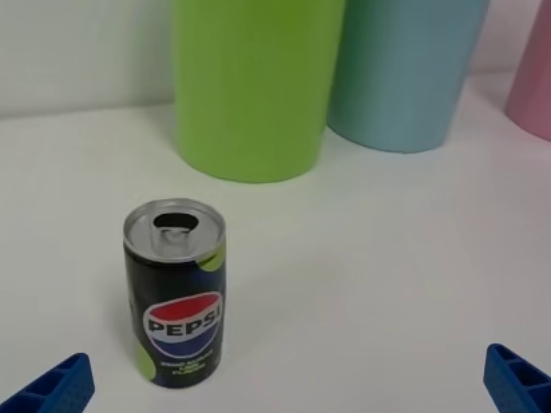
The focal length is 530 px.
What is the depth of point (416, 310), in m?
0.376
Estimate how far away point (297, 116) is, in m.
0.467
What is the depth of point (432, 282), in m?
0.403
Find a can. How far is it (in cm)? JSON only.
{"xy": [175, 293], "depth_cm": 26.3}
